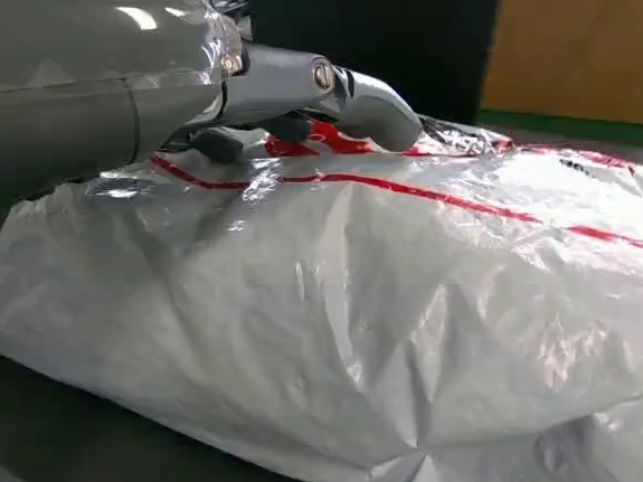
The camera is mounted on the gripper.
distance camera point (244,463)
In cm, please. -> ~14.9 cm
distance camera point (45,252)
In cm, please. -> ~14.8 cm
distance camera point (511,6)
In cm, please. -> ~36.0 cm
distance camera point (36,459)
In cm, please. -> ~14.9 cm
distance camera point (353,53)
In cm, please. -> ~28.8 cm
